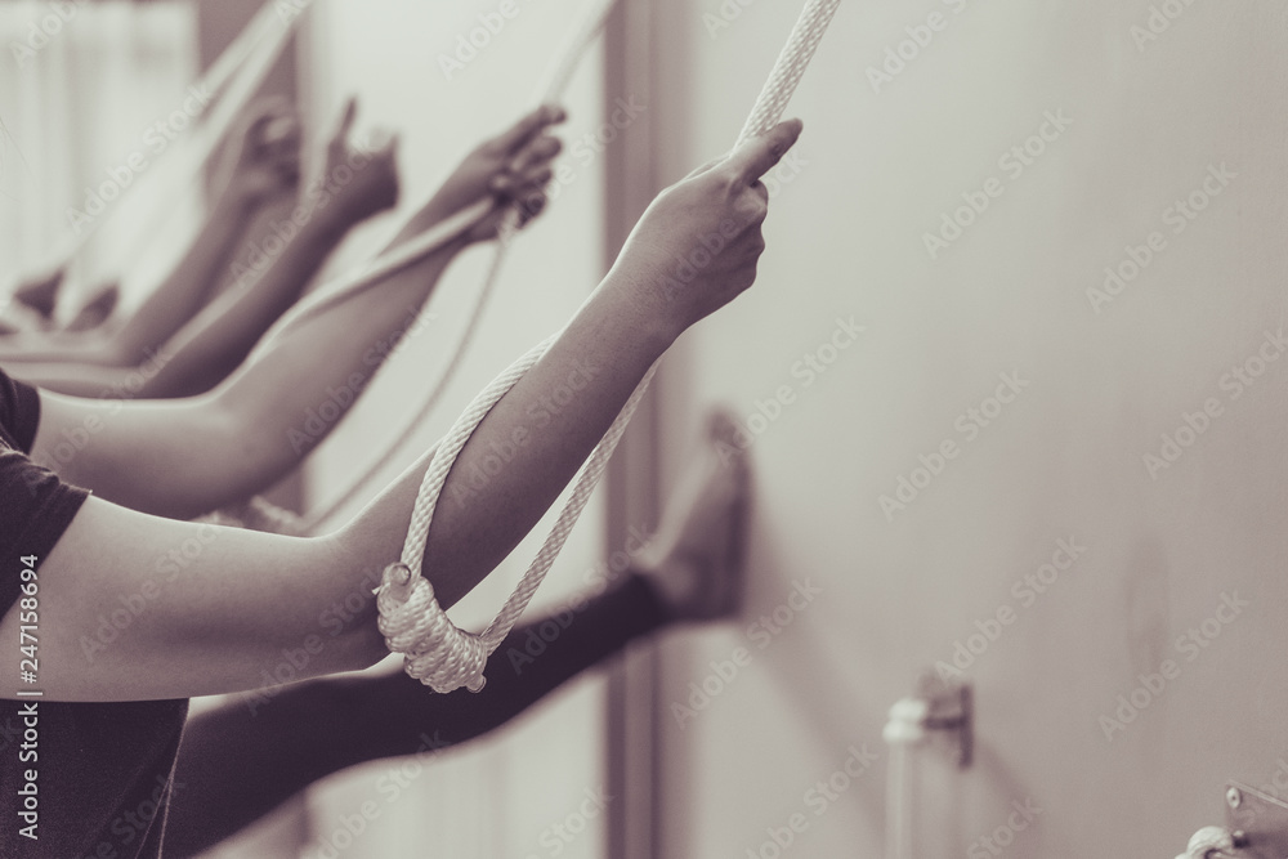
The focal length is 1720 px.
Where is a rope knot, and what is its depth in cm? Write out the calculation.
Location: (428, 634)
Edge pixels: (381, 577), (474, 690)
Size in the image = √((474 − 381)² + (690 − 577)²) = 146 px
Real size ≈ 9.0 cm
Depth = focal length × real size ÷ size in the image = 1720 × 9.0 ÷ 146 = 106.0 cm
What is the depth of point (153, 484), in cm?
144.3
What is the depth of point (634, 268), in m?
1.092
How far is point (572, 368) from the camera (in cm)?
107.7
